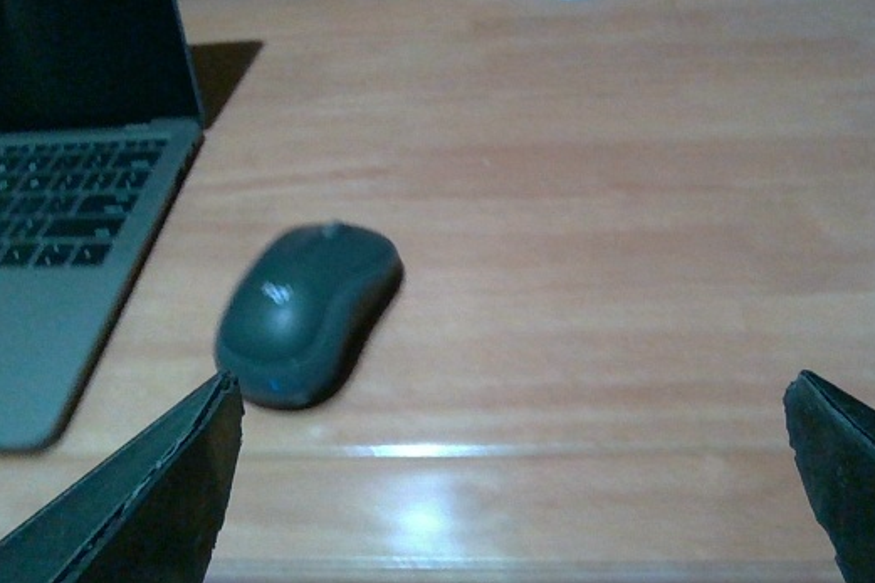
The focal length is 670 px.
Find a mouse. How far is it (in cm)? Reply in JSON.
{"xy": [306, 313], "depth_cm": 26.5}
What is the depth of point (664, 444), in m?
0.258
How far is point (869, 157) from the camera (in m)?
0.355
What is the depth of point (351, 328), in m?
0.283
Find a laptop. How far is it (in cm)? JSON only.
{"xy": [17, 224], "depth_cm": 34.9}
